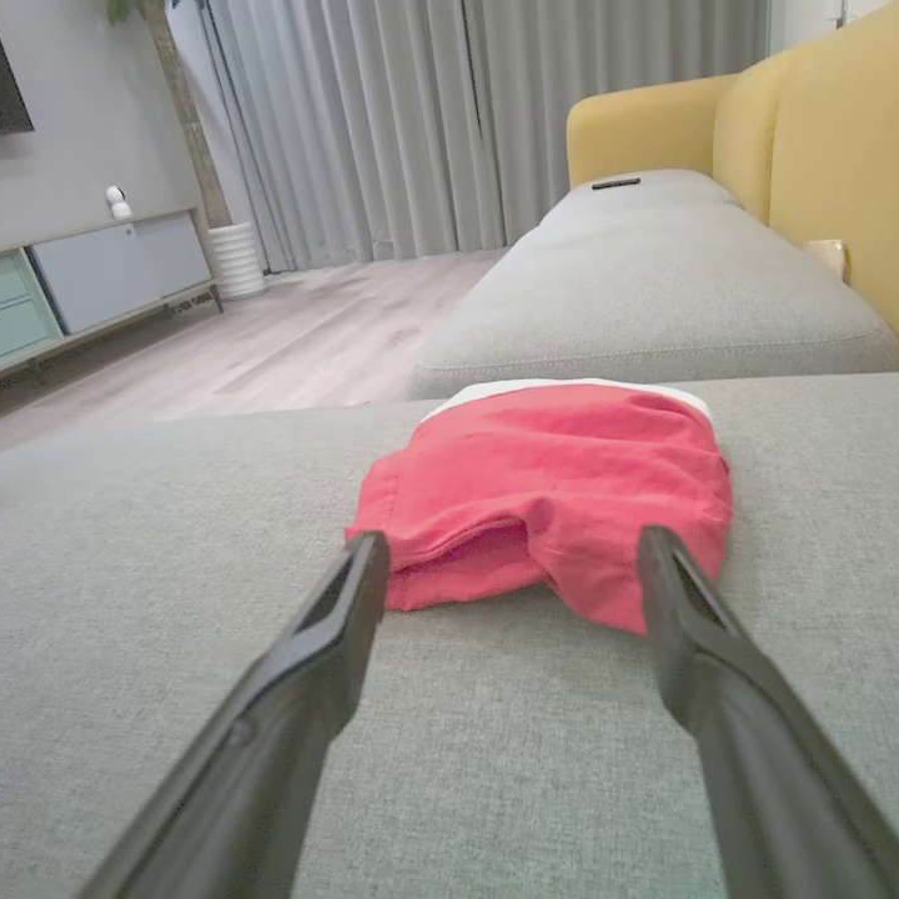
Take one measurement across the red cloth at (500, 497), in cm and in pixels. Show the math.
True size ~ 15.9 cm
Edge pixels: (364, 484), (729, 519)
Apparent size = sqrt((729 - 364)**2 + (519 - 484)**2) = 367 px
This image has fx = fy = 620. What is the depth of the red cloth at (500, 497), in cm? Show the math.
Depth = focal length * true size / apparent size = 620 * 15.9 / 367 = 26.9 cm
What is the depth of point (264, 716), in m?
0.072
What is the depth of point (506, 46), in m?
3.279
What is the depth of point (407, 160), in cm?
365.3
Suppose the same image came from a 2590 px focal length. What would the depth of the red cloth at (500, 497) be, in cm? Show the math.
Depth = focal length * true size / apparent size = 2590 * 15.9 / 367 = 112.2 cm
